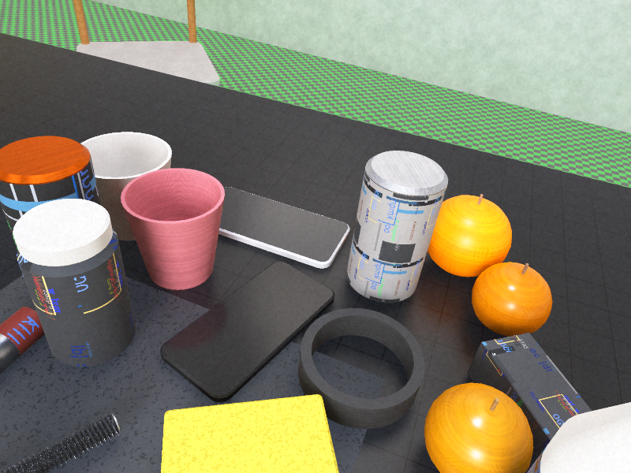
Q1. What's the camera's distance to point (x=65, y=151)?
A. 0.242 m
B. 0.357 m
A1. B

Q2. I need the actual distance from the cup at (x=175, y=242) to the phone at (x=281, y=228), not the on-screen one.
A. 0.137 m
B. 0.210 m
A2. A

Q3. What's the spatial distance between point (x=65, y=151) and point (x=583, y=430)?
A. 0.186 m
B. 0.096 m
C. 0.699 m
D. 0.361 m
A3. D

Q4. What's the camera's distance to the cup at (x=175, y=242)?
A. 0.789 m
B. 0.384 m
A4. B

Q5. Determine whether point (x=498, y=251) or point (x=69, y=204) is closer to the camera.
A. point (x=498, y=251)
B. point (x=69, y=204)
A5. B

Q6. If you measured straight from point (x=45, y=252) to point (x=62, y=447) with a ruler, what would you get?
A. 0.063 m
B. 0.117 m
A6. B

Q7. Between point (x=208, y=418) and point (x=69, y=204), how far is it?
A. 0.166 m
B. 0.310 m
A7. A

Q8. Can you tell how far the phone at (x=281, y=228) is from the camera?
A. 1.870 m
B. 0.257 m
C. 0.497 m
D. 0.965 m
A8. C

